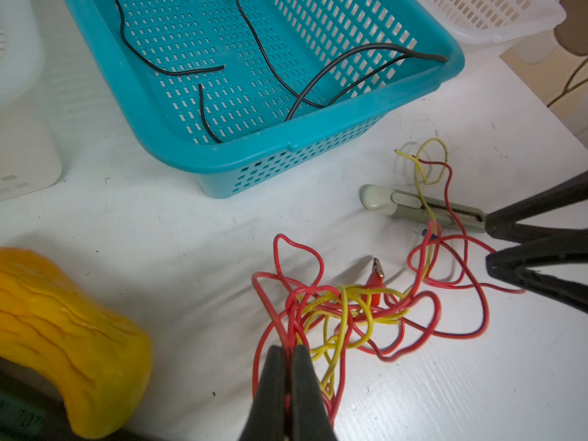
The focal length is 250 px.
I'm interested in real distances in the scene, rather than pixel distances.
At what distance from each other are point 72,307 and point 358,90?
304 mm

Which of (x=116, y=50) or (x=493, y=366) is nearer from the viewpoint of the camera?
(x=116, y=50)

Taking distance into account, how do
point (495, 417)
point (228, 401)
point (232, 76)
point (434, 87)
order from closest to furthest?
1. point (228, 401)
2. point (434, 87)
3. point (495, 417)
4. point (232, 76)

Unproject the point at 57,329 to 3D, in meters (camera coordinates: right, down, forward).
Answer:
(-0.120, 0.051, 0.122)

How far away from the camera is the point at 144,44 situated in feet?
0.857

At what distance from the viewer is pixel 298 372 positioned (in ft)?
0.253

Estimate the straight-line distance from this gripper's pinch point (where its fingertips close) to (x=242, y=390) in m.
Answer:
0.099

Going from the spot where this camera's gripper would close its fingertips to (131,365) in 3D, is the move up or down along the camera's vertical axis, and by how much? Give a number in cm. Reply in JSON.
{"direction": "down", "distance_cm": 2.1}

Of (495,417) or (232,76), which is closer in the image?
(495,417)

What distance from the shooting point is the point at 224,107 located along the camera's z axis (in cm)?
25.7

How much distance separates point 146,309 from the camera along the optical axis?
0.563 feet

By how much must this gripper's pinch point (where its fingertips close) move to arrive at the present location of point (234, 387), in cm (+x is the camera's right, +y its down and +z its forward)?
(-3.8, 5.6, 7.3)

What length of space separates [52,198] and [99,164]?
40mm

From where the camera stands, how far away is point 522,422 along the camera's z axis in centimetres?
20.9

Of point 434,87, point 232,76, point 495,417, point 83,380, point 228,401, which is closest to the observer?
point 83,380

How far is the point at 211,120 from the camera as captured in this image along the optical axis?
9.63 inches

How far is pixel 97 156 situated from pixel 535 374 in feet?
1.404

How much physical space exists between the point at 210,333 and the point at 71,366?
0.249ft

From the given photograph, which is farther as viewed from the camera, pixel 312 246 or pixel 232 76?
pixel 232 76

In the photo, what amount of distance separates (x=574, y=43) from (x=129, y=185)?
720 mm

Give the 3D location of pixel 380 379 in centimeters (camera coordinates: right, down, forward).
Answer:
(6.7, 11.6, 19.4)

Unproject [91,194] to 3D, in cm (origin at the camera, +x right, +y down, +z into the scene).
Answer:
(-16.0, -1.9, 19.1)

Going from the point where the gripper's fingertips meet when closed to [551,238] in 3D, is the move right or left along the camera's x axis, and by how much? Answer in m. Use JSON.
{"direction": "right", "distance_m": 0.130}

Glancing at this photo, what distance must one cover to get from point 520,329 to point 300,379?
0.928 ft

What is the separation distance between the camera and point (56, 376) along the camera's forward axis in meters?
0.118

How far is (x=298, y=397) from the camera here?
68 millimetres

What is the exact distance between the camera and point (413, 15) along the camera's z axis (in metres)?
0.222
